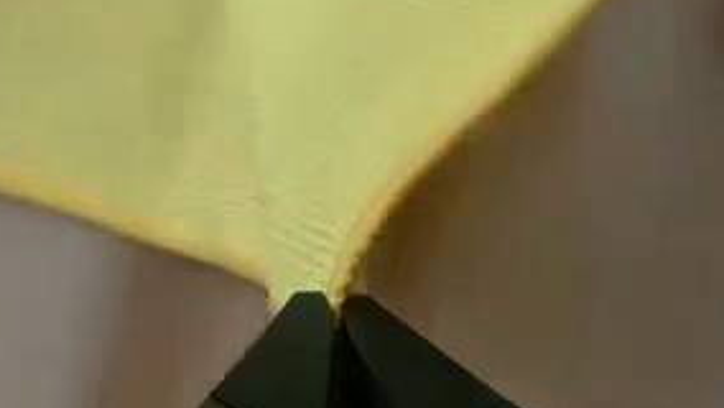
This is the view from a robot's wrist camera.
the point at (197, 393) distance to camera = 23.5 cm
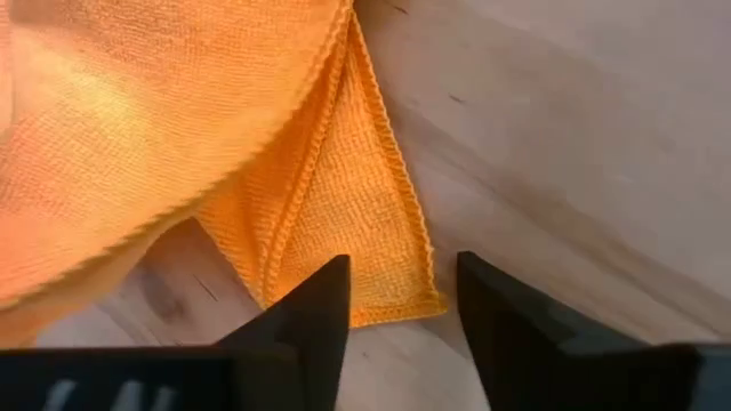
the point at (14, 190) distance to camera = 13.1 cm
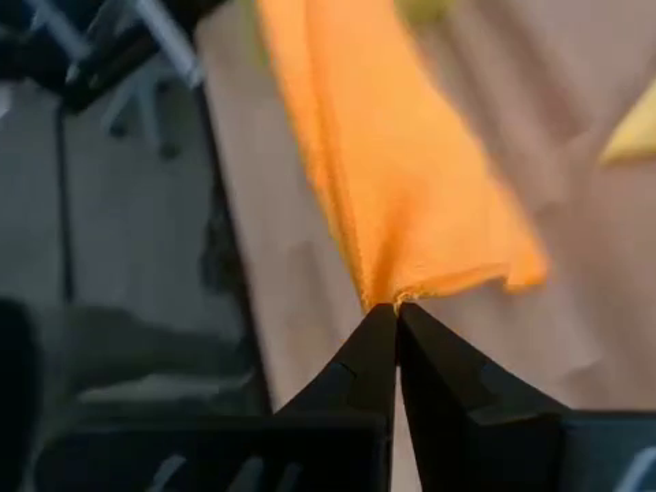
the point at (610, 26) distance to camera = 40.5 cm
